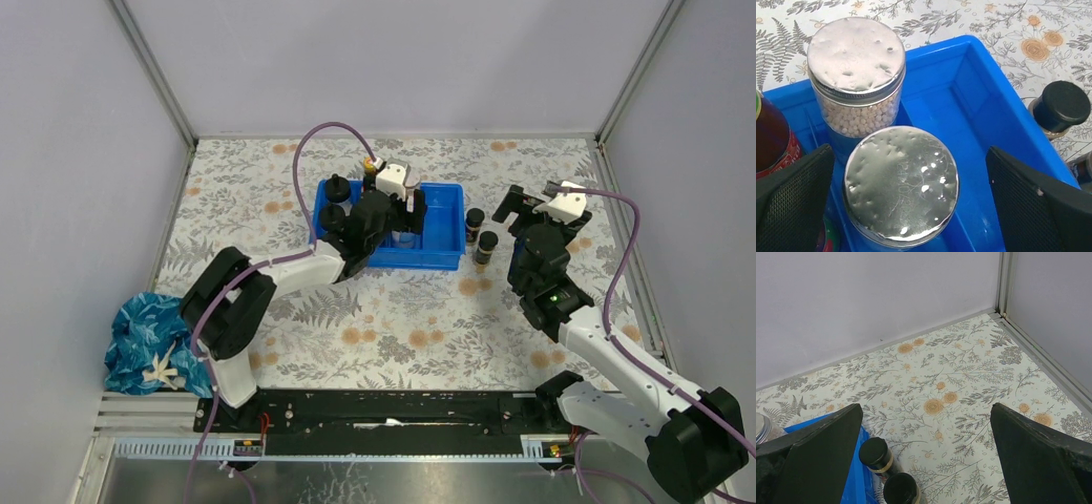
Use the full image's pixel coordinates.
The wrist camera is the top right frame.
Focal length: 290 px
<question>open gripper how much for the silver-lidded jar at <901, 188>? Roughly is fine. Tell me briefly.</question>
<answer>To fit around the silver-lidded jar at <901, 188>, the fingers should spread 5cm.</answer>
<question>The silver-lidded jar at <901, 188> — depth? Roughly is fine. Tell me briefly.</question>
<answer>The silver-lidded jar at <901, 188> sits 13cm from the camera.</answer>
